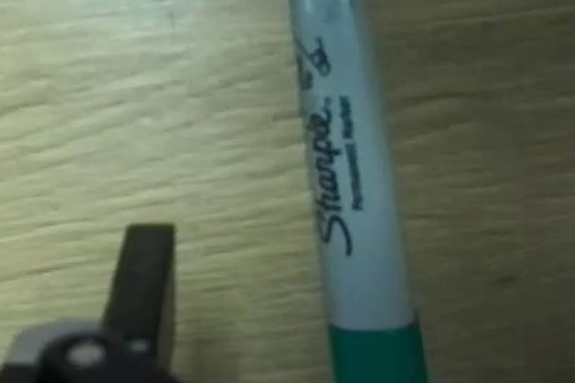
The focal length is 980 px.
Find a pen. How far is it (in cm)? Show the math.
Position in the image: (376, 359)
Edge pixels: (312, 212), (395, 201)
Size in pixels = sqrt((395 - 312)^2 + (212 - 201)^2) = 84 px
Real size ≈ 1.9 cm
Distance = focal length * real size / size in pixels = 980 * 1.9 / 84 = 22.2 cm
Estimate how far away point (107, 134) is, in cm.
22.9
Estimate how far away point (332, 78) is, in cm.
21.3
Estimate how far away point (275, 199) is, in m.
0.230
